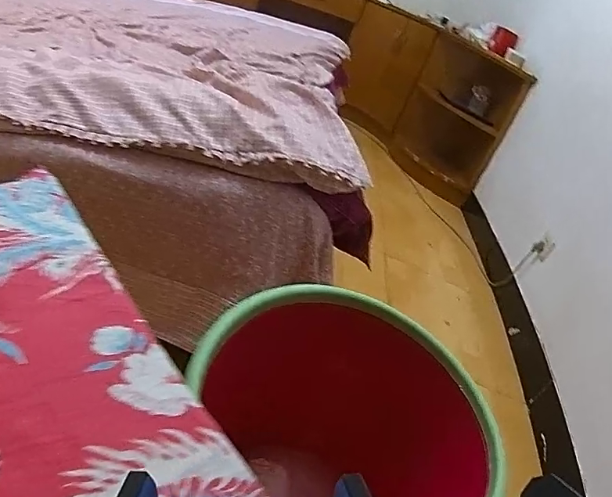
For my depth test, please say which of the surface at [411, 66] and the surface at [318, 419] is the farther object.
surface at [411, 66]
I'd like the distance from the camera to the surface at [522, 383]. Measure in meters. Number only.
1.39
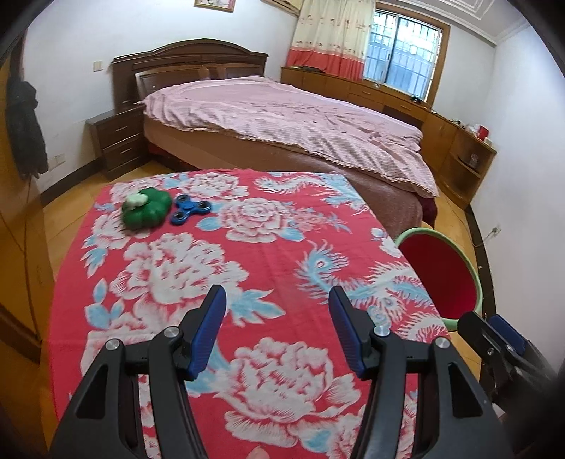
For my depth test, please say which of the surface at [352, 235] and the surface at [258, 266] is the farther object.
surface at [352, 235]
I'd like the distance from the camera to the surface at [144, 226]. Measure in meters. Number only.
0.29
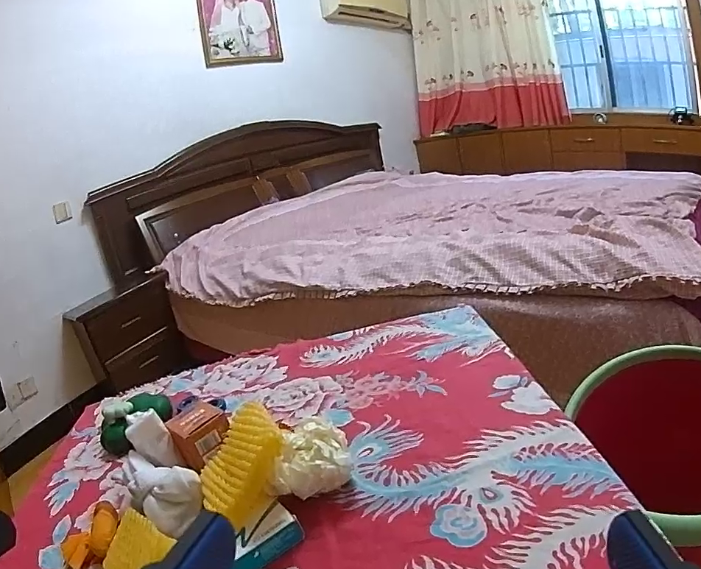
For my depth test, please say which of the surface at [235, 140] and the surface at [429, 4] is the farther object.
surface at [429, 4]
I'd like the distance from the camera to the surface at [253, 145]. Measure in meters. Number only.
2.54
